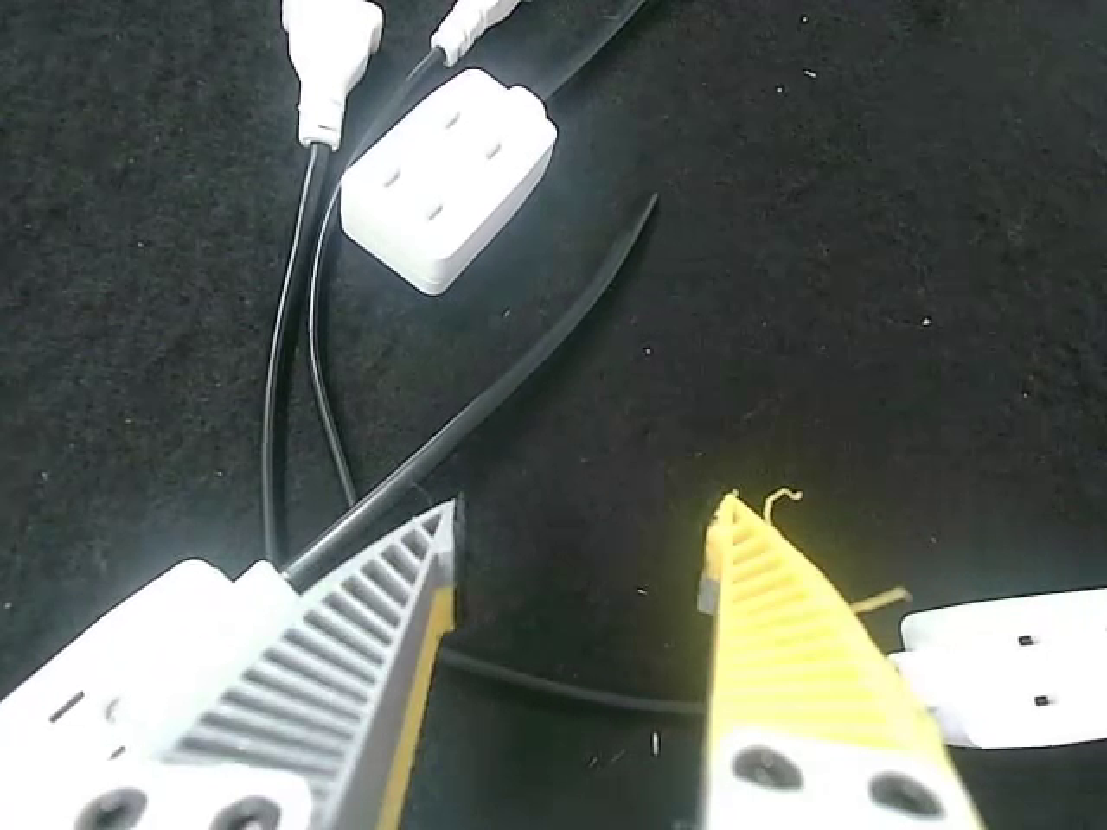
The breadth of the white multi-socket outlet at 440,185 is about 1.2 inches.
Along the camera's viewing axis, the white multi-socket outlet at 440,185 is 6.7 inches out.
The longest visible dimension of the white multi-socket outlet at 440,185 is 2.1 inches.
